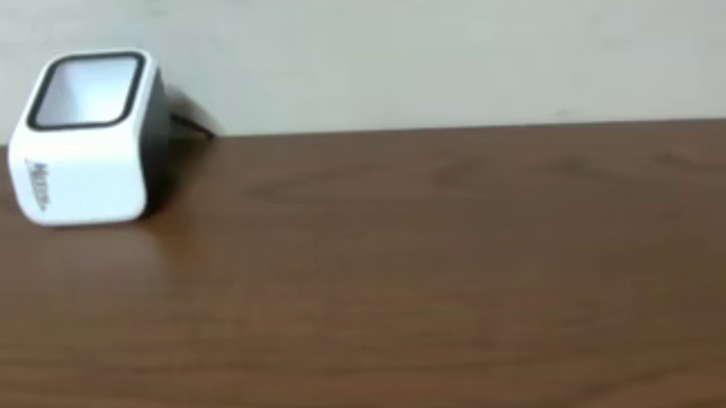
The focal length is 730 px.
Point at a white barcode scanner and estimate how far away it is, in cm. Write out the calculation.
Location: (88, 155)
Edge pixels: (12, 137), (169, 137)
Apparent span = 169 - 12 = 157 px
Physical span ≈ 10.3 cm
Distance from the camera = focal length * physical span / apparent span = 730 * 10.3 / 157 = 47.9 cm
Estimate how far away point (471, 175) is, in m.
0.530
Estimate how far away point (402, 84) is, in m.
0.590
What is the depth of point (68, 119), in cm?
49.3
